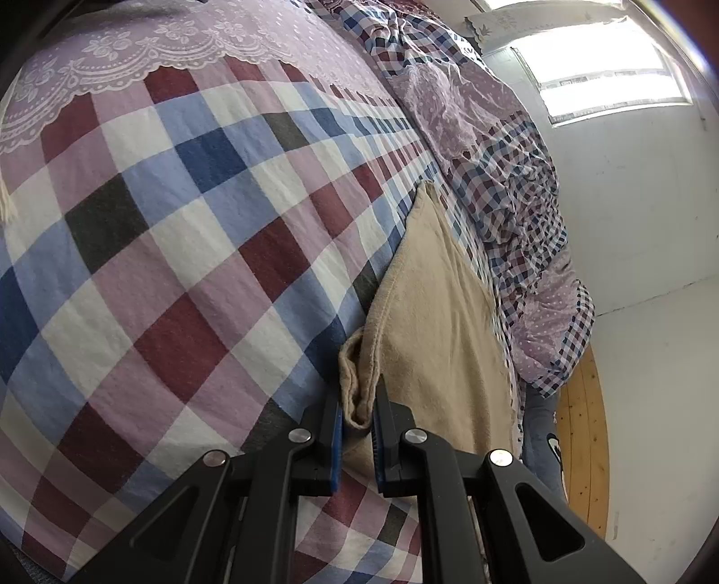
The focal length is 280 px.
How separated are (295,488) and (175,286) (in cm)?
7.0

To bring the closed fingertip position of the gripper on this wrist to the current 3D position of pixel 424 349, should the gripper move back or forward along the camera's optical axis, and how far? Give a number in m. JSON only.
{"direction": "forward", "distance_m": 0.023}

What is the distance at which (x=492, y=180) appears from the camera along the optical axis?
55.5 cm

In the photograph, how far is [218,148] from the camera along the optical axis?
0.088 m

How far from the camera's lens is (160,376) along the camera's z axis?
0.218 feet

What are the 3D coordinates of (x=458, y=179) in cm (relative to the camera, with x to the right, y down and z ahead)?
(22.7, -29.0, 52.7)

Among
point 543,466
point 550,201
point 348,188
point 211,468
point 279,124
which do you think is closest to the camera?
point 211,468

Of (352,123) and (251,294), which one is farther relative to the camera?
(352,123)

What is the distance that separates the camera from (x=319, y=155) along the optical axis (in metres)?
0.133

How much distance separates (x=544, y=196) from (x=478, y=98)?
0.408m

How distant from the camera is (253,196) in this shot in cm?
9.9

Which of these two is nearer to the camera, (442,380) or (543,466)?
(442,380)

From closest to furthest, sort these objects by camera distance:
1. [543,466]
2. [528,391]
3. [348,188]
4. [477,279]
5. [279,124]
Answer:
[279,124] → [348,188] → [477,279] → [543,466] → [528,391]

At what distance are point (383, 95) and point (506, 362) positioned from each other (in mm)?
662

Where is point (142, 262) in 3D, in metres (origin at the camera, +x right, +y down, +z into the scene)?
(-0.064, -0.015, 0.065)

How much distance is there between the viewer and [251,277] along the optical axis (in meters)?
0.094

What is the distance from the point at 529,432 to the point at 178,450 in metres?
1.082

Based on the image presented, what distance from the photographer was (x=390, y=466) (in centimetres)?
6.9

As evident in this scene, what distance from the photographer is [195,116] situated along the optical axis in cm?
7.9

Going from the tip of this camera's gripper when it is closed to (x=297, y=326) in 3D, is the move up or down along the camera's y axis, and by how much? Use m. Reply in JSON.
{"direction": "up", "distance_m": 0.029}

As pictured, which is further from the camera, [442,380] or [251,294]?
[442,380]

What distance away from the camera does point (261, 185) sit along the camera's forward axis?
102mm

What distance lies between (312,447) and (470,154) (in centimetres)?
66.4

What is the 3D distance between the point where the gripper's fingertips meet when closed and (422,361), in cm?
4.2

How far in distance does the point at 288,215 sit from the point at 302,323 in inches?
1.82

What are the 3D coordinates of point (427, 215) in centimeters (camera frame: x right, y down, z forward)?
(7.8, -10.3, 27.6)

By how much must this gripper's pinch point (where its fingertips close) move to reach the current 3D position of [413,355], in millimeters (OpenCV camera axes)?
(31, -12, 13)
